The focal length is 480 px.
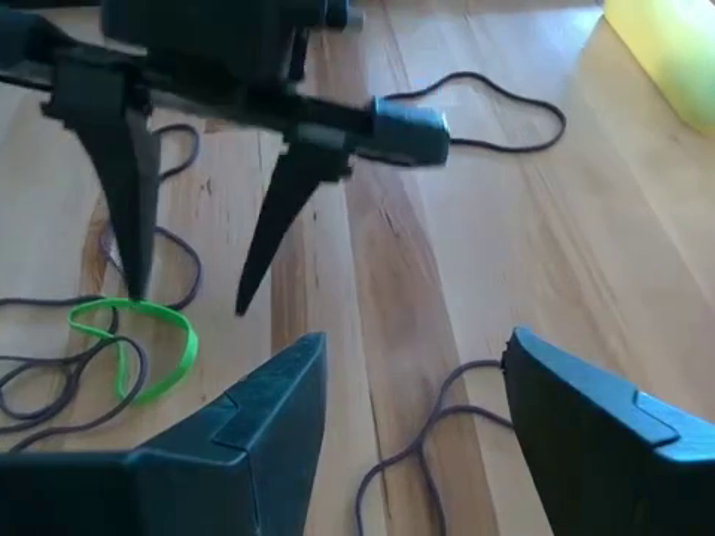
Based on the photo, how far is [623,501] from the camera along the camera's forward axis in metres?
0.062

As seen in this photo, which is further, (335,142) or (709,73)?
(709,73)

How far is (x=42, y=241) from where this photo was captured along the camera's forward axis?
0.272 m

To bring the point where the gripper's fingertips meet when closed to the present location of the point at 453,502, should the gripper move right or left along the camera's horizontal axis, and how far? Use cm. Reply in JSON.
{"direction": "right", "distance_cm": 2.4}

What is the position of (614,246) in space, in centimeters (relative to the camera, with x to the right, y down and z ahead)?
(14.2, -1.2, 26.1)

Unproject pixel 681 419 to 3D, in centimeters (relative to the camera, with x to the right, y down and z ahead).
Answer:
(4.5, 2.1, 6.5)

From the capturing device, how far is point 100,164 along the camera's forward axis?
0.592 ft

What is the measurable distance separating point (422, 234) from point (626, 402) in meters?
0.204

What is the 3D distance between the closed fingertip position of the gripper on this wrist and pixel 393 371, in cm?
11.9

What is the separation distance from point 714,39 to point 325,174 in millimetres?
263

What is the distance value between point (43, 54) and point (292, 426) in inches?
6.42

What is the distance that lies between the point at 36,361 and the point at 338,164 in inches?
6.76

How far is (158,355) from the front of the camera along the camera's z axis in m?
0.231

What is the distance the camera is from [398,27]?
39.0 cm

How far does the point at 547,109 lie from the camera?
0.329 metres

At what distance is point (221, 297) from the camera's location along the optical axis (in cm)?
24.9

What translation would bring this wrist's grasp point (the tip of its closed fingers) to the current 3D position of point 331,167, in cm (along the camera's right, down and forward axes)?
(-2.4, -5.6, 7.5)

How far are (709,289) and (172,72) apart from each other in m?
0.272

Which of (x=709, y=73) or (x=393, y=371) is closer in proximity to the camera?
(x=393, y=371)

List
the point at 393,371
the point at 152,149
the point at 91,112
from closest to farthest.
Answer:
the point at 91,112
the point at 152,149
the point at 393,371

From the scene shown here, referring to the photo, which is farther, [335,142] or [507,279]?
[507,279]

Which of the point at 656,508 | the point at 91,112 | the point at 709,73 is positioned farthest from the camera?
the point at 709,73

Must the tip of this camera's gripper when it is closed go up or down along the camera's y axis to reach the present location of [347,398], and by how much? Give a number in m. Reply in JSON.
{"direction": "down", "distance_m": 0.040}

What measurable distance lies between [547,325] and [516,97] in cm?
18.0

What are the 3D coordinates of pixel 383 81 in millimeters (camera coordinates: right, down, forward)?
(19, -136, 350)

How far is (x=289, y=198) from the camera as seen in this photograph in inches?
7.59

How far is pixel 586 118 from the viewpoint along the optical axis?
321 millimetres
